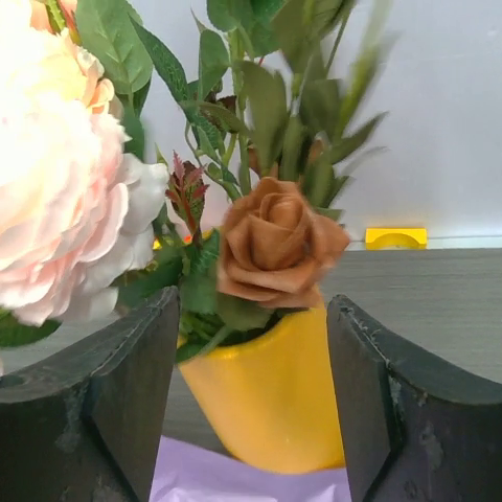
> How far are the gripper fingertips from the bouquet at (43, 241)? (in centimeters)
Roughly 6.5 cm.
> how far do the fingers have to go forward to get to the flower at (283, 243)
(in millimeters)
Roughly 31 mm.
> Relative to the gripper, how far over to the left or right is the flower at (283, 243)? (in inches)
Right: 0.5 in.
